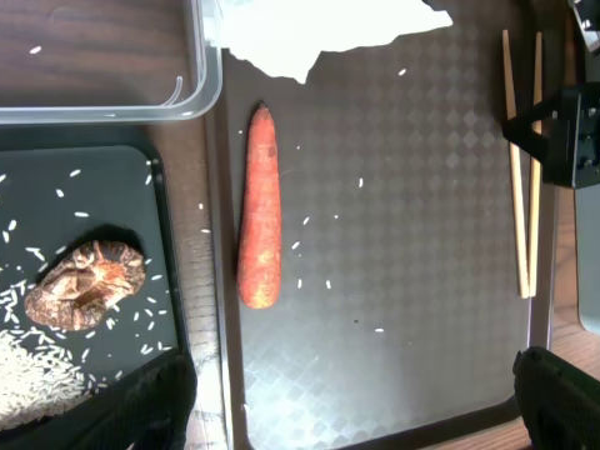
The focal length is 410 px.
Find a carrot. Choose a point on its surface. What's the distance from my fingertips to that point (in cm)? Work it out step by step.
Where the fingertips would meet: at (355, 369), depth ≈ 9.5 cm
Carrot: at (258, 264), depth ≈ 27.1 cm
Forward = object depth - fingertip depth = 27.1 - 9.5 = 17.6 cm
Right of the fingertips ≈ -6.7 cm
Down from the fingertips ≈ -0.8 cm
Distance = sqrt(forward^2 + right^2 + down^2) = sqrt(17.6^2 + (-6.7)^2 + (-0.8)^2) = 18.8 cm
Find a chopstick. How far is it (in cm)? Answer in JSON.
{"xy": [516, 176], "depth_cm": 37.1}
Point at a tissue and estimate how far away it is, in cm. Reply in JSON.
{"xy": [276, 33], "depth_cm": 25.6}
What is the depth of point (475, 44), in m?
0.338
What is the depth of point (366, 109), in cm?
31.0
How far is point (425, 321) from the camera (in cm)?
35.3
